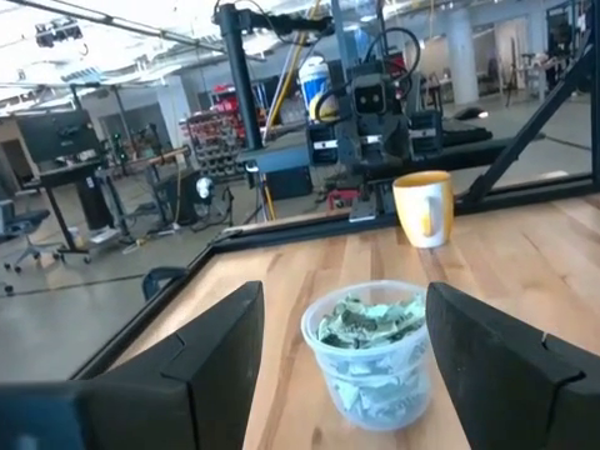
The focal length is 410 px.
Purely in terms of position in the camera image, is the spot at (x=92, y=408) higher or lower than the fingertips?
lower

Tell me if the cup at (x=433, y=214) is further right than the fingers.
yes

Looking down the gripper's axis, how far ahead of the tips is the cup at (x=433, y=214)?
0.364 m

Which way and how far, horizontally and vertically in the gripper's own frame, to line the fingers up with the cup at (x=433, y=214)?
right: 0.136 m and down: 0.093 m

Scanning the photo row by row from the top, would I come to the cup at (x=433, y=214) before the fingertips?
yes

